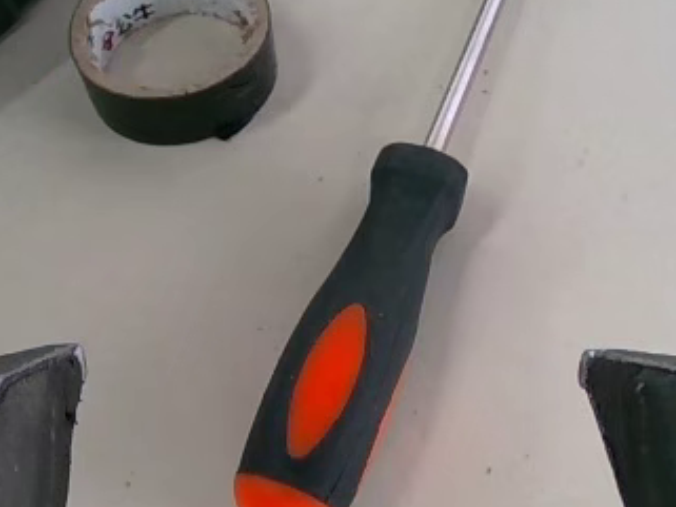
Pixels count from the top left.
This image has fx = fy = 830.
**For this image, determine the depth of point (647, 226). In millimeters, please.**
213 mm.

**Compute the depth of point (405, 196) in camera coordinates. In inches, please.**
7.5 in.

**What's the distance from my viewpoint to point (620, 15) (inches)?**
9.8 in.

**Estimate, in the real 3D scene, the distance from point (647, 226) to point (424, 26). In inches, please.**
3.3 in.

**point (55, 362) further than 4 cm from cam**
Yes.

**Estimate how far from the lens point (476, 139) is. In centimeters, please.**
22.7 cm.

